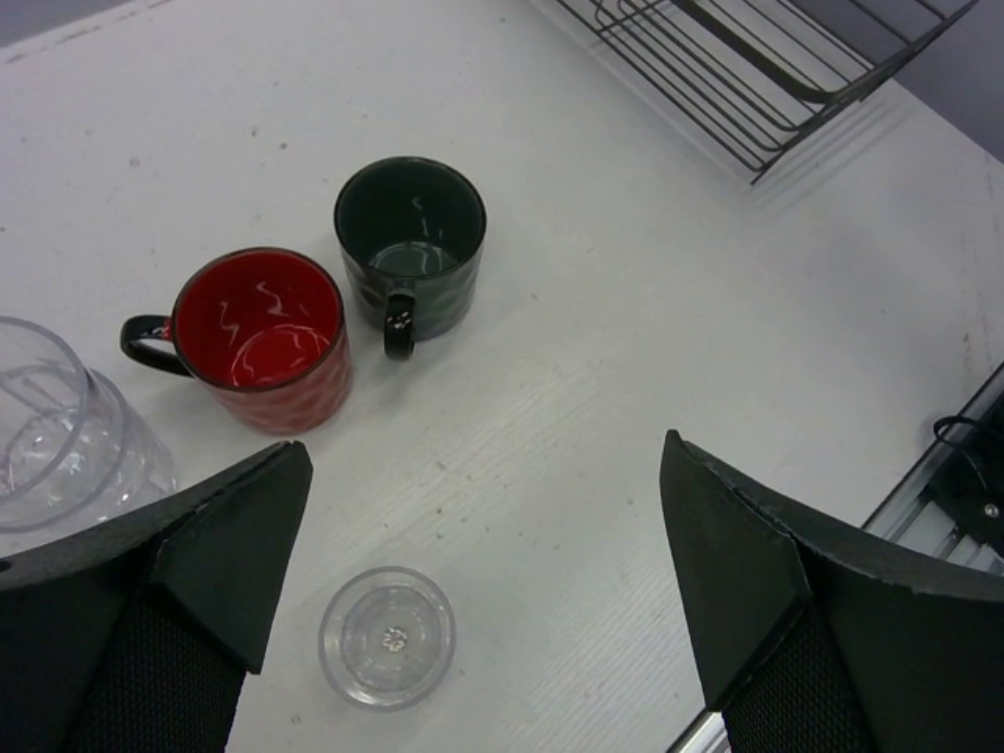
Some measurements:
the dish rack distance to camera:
0.426 meters
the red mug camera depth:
0.384 meters
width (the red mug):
0.104 meters
